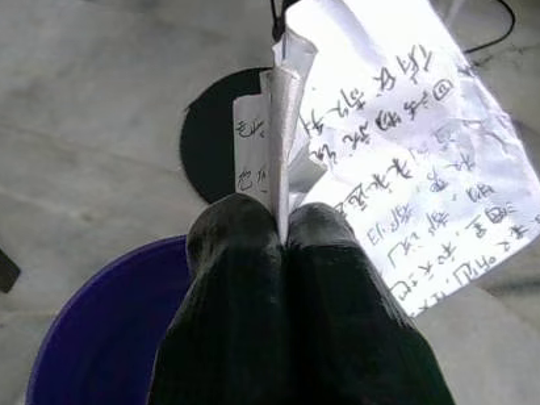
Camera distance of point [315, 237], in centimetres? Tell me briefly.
Looks like 8.2 cm.
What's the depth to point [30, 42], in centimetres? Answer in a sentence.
I'd say 88.6 cm.
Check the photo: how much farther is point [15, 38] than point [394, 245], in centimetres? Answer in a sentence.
It's 75.9 cm deeper.
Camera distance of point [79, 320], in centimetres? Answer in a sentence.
I'd estimate 43.8 cm.
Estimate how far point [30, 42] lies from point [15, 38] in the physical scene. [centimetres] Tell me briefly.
Around 2.9 cm, point to point.
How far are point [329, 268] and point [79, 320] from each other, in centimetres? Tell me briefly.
Close to 41.2 cm.
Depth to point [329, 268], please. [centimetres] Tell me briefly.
Looks like 7.2 cm.
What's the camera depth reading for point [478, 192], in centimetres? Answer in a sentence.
It's roughly 12.8 cm from the lens.
